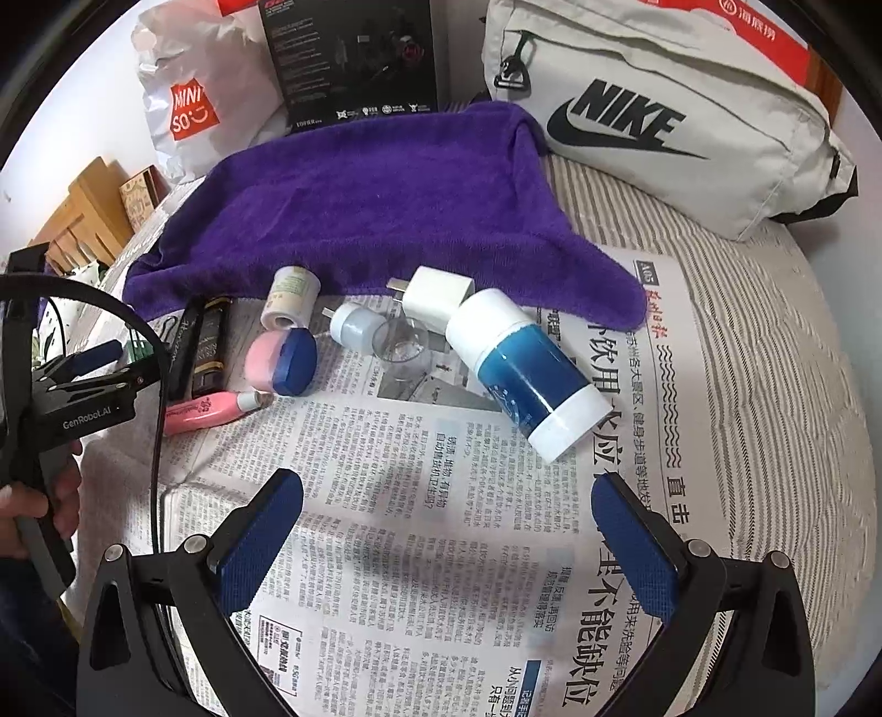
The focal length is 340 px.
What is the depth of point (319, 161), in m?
0.28
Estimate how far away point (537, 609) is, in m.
0.11
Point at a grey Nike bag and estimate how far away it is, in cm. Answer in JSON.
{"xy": [661, 121], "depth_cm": 17.1}
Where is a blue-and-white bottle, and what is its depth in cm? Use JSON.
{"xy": [524, 369], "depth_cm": 12.9}
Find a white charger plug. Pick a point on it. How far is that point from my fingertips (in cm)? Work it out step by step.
Where the fingertips would meet: pixel (451, 468), depth ≈ 12.9 cm
White charger plug: pixel (435, 292), depth ≈ 15.8 cm
Ahead = object depth − fingertip depth = 15.8 − 12.9 = 2.9 cm
Right of the fingertips ≈ -0.7 cm
Down from the fingertips ≈ -7.6 cm
Distance = √(ahead² + right² + down²) = √(2.9² + (-0.7)² + (-7.6)²) = 8.2 cm
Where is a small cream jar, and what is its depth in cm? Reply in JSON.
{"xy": [290, 294], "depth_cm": 16.5}
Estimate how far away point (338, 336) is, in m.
0.16
